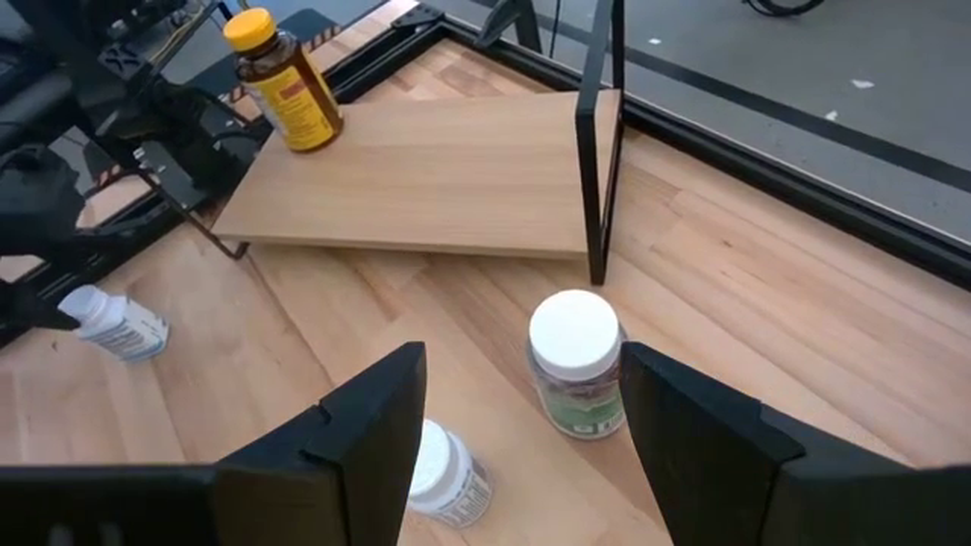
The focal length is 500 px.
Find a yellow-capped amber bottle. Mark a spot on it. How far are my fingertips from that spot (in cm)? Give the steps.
Where the fingertips would meet: pixel (529, 360), depth ≈ 10.9 cm
Yellow-capped amber bottle: pixel (281, 78), depth ≈ 47.6 cm
Ahead = object depth - fingertip depth = 47.6 - 10.9 = 36.7 cm
Right of the fingertips ≈ -20.5 cm
Down from the fingertips ≈ -21.1 cm
Total distance = √(ahead² + right² + down²) = √(36.7² + (-20.5)² + (-21.1)²) = 47.0 cm
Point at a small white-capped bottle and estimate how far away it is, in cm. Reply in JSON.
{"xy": [449, 493], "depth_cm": 28.2}
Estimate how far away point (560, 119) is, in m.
0.479
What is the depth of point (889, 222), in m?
0.370
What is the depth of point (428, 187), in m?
0.472
